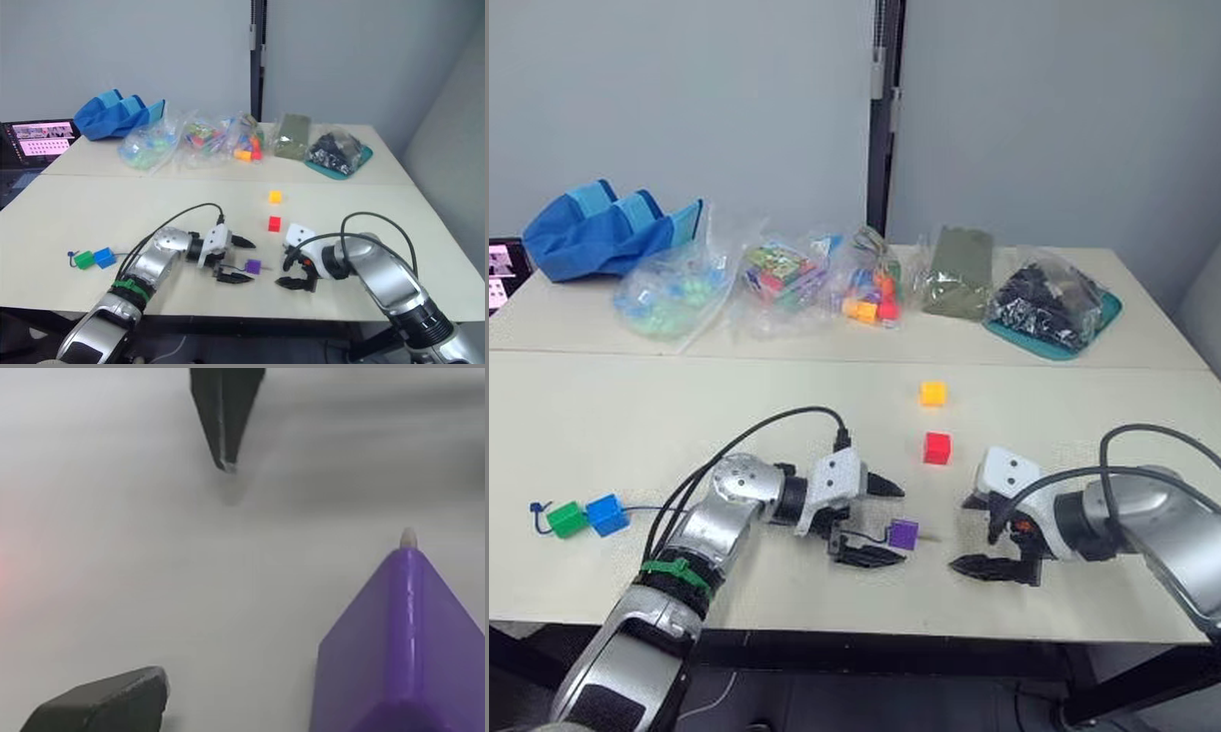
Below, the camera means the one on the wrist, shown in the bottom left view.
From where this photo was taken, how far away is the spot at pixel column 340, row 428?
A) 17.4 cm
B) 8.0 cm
A) 17.4 cm
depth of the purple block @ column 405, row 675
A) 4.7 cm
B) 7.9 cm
B) 7.9 cm
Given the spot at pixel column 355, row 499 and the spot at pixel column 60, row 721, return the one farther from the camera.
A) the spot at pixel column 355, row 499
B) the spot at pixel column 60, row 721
A) the spot at pixel column 355, row 499
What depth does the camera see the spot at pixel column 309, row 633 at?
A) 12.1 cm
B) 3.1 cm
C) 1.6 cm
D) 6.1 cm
A) 12.1 cm
